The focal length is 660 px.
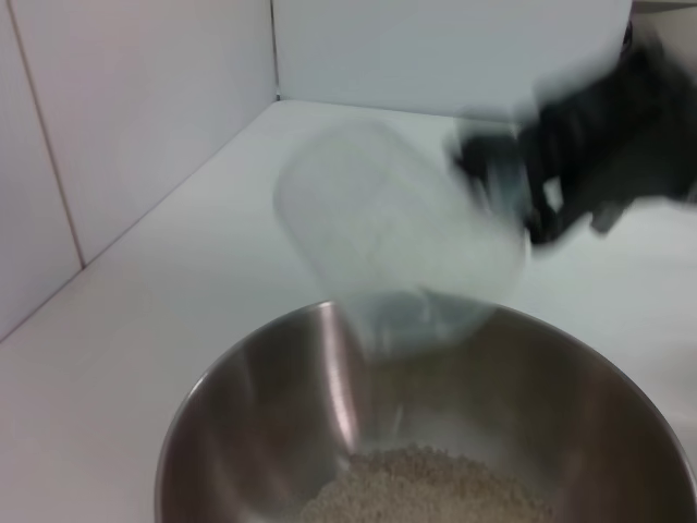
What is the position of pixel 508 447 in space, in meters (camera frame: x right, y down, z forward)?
(0.092, 0.101, 0.368)

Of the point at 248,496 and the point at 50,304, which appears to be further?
the point at 50,304

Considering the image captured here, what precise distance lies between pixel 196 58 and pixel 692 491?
55.4 cm

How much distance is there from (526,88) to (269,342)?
535mm

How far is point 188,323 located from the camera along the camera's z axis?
0.490m

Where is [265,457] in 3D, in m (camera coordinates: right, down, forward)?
(-0.039, 0.100, 0.346)

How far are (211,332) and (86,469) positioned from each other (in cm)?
12.8

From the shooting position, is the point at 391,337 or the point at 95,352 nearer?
the point at 391,337

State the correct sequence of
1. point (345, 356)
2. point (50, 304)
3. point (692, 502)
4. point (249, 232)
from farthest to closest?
point (249, 232) → point (50, 304) → point (345, 356) → point (692, 502)

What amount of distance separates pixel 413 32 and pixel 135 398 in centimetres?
52.6

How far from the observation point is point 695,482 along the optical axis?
271mm

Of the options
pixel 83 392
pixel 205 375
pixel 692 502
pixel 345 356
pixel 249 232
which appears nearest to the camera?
pixel 692 502

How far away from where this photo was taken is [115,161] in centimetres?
55.7

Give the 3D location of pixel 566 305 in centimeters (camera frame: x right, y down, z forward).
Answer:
(16.9, 3.1, 50.1)

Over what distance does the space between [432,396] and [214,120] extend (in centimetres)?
43.7

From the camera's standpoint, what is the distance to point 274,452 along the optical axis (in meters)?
0.352

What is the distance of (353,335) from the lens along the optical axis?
376 mm

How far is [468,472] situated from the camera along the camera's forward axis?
371 mm

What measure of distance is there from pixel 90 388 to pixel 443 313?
0.774 feet

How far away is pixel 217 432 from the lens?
316 millimetres

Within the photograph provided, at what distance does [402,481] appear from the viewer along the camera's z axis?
0.367 metres

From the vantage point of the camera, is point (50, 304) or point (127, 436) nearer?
point (127, 436)

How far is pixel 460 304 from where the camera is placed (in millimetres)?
375
